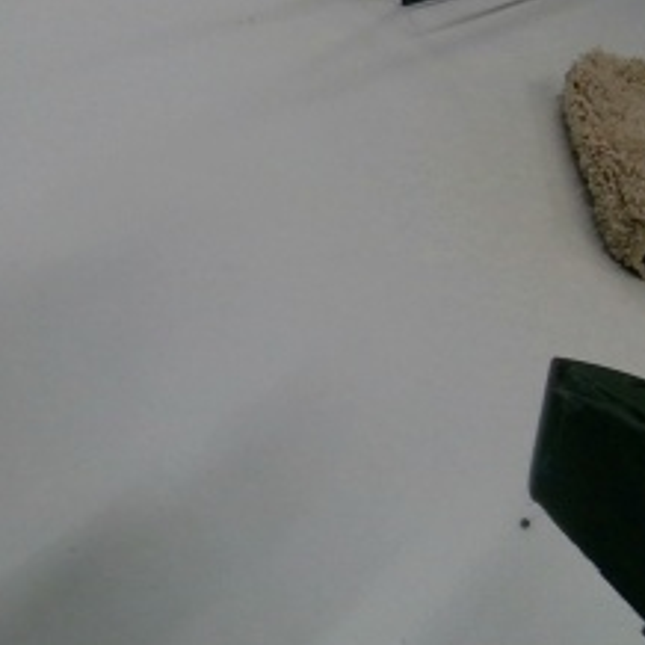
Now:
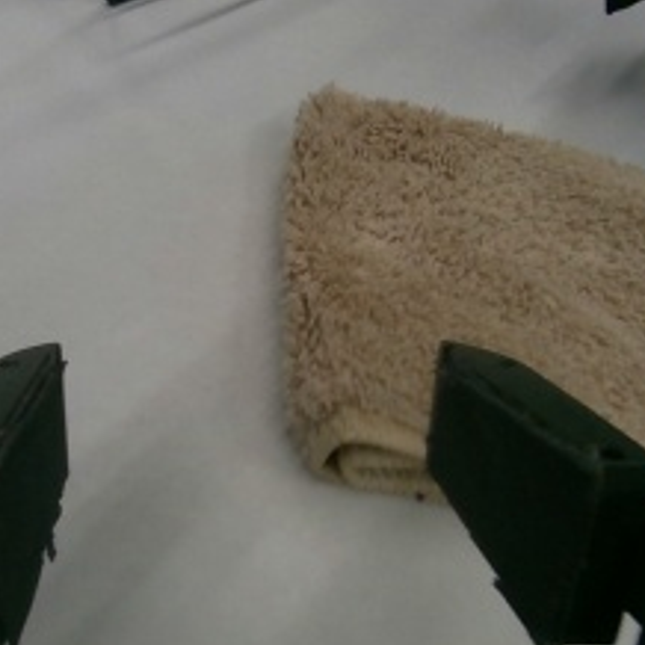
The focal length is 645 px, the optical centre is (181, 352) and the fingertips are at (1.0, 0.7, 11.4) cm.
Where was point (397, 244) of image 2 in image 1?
out of view
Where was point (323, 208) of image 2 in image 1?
[612, 117]
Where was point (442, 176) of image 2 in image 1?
out of view
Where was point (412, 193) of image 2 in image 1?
out of view
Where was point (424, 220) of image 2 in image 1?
out of view
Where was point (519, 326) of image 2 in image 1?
out of view
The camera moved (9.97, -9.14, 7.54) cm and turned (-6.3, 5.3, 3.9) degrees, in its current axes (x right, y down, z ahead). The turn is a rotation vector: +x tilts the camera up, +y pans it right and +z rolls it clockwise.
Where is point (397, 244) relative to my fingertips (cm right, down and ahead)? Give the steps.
Match in image 1: out of view, so can't triangulate
Depth by eye ≈ 18.1 cm
Right of the camera = (x - centre x) × depth / focal length = (397 - 181) × 18.1 / 645 = 6.1 cm
Down from the camera = (y - centre y) × depth / focal length = (244 - 352) × 18.1 / 645 = -3.0 cm
Offset = (right, down, depth) - fingertips = (6.1, -3.0, 18.1) - (1.0, 0.7, 11.4) = (5.1, -3.7, 6.7) cm
Would closing now pinch that exact spot? no
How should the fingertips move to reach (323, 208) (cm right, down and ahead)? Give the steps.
Match in image 1: (612, 117)
Lens distortion: small
Corrected for the turn = (612, 117) rotated by (6.3, -5.3, -3.9) degrees = (530, 22)
Disparity in x = 530 - 323 = 207 px
Pixels from centre = 530 - 181 = 349 px
Depth = (focal length × move right - pixels from centre × move ahead) / disparity = (645 × 9.97 - 349 × 7.54) / 207 = (6430.65 - 2631.46) / 207 = 3799.19 / 207 = 18.4 cm
Right of the camera = (x - centre x) × depth / focal length = (323 - 181) × 18.4 / 645 = 4.1 cm
Down from the camera = (y - centre y) × depth / focal length = (208 - 352) × 18.4 / 645 = -4.1 cm
Offset = (right, down, depth) - fingertips = (4.1, -4.1, 18.4) - (1.0, 0.7, 11.4) = (3.1, -4.8, 7.0) cm
Would closing now pinch that exact spot? no
